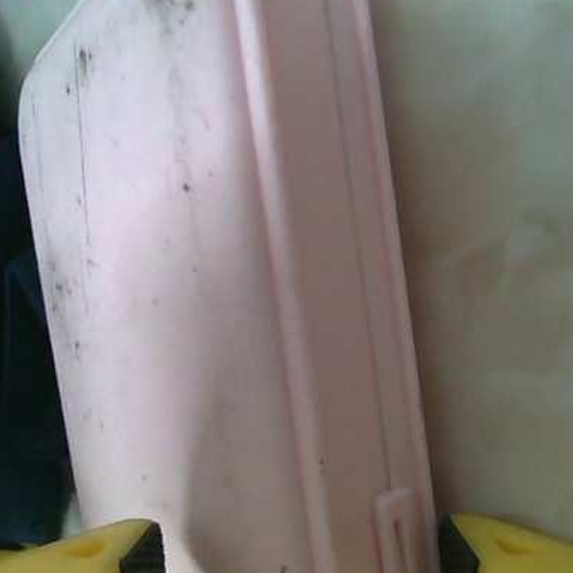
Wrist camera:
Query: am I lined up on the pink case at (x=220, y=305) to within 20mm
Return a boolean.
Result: False
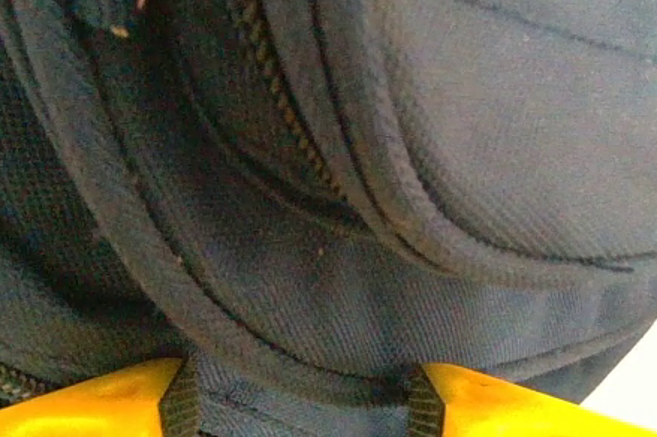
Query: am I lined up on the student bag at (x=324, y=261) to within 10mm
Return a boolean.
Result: False
